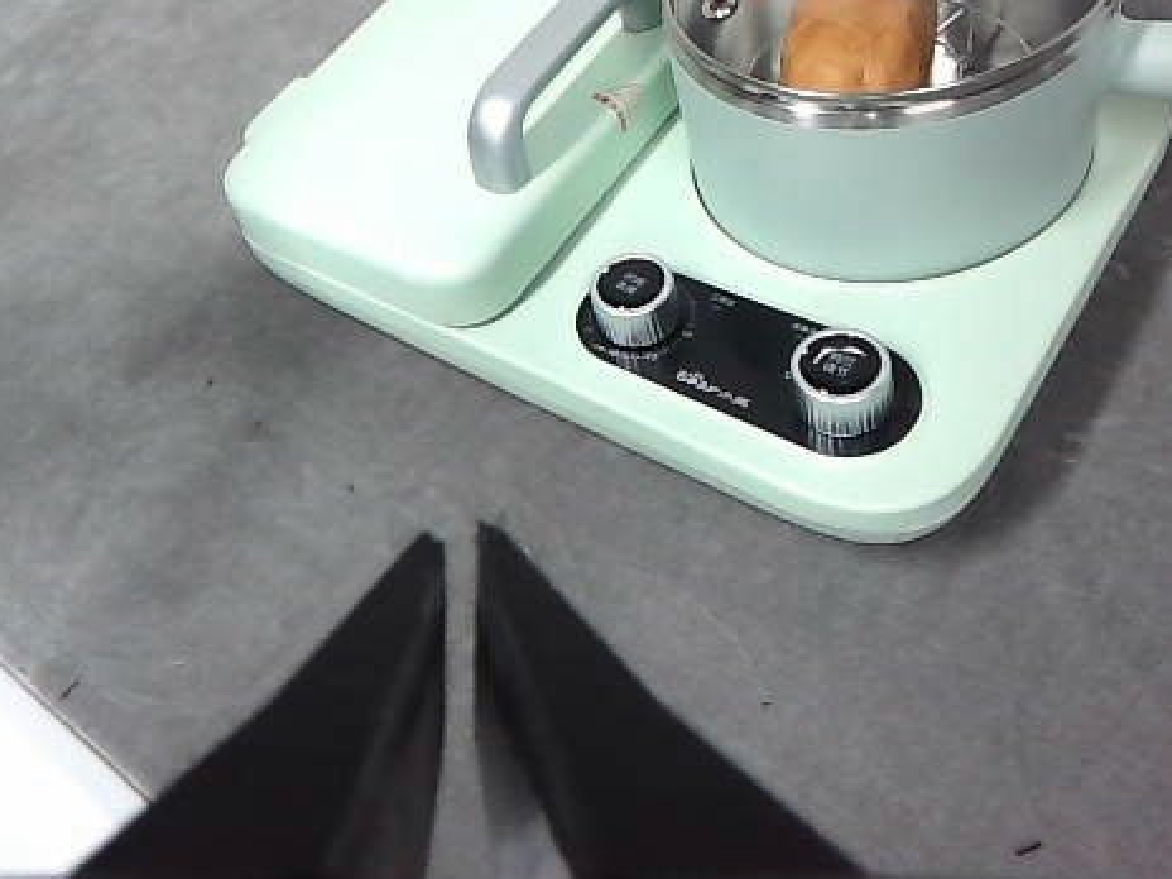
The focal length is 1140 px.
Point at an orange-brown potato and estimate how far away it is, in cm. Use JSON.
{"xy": [865, 16], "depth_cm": 40.2}
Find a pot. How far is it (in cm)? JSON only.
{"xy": [902, 185], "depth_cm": 39.0}
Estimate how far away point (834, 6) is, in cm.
40.8
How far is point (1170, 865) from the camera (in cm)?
33.6
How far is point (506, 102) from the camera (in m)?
0.46
